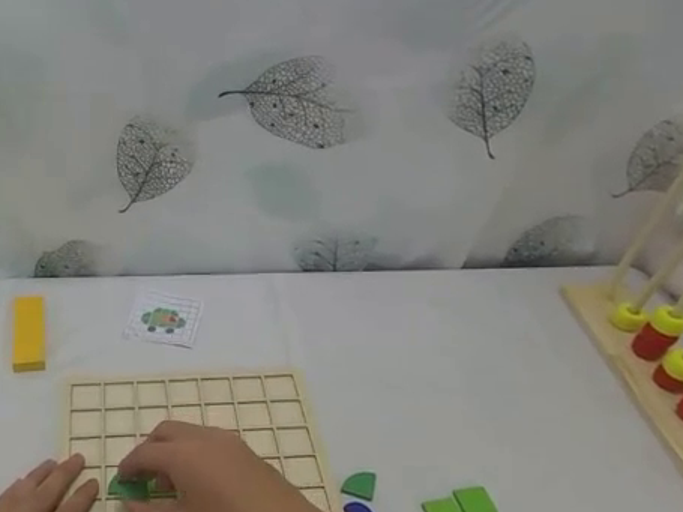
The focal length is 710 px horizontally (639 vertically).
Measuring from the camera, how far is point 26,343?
2.102 feet

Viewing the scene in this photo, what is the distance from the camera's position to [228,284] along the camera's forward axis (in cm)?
78.3

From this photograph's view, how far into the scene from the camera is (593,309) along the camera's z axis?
820mm

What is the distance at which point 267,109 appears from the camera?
662 mm

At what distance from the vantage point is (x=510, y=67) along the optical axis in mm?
695

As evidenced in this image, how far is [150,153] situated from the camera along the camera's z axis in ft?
2.15

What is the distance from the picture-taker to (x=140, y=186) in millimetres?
672

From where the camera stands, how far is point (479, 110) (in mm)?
728

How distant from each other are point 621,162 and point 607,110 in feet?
0.24

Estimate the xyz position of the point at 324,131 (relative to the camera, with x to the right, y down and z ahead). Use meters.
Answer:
(-0.016, -0.133, 0.689)

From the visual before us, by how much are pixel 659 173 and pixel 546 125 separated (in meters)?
0.14

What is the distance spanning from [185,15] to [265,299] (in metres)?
0.34

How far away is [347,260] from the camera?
81.5cm

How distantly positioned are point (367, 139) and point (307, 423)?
300mm

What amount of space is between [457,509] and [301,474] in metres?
0.12

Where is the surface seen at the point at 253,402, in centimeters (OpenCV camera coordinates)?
(-8.1, 14.5, 65.4)

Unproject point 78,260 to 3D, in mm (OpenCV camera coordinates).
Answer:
(-275, 8, 715)
